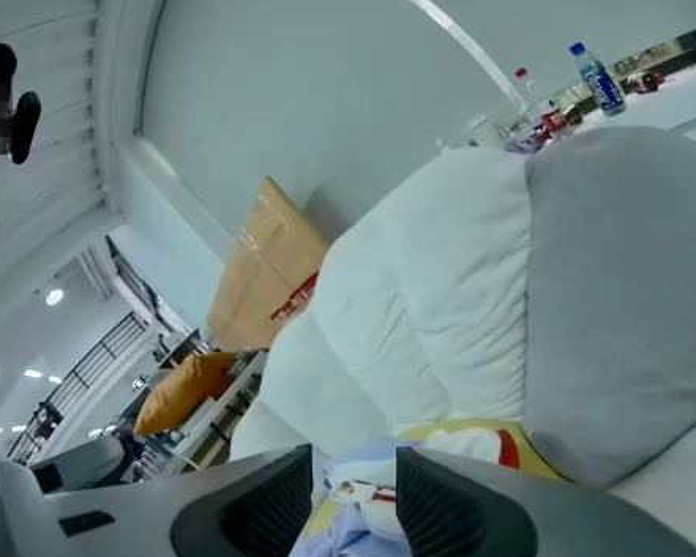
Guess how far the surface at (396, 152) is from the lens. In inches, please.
~40.4 inches
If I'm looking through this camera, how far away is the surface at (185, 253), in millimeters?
~2010 millimeters
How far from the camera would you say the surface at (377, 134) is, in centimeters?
~102.2 centimeters
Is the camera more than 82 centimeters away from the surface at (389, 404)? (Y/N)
N
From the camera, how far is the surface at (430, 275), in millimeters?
~315 millimeters
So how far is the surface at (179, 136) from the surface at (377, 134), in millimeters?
~1599 millimeters
